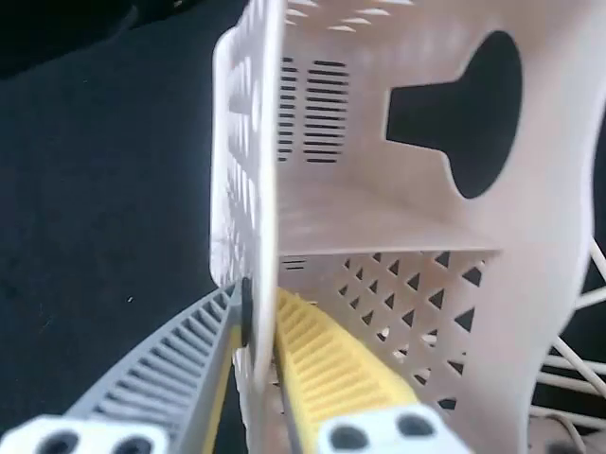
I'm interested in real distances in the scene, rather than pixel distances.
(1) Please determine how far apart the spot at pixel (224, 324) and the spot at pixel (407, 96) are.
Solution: 216 millimetres
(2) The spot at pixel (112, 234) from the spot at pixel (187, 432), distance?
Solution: 222 millimetres
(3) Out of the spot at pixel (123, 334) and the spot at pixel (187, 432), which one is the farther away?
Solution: The spot at pixel (123, 334)
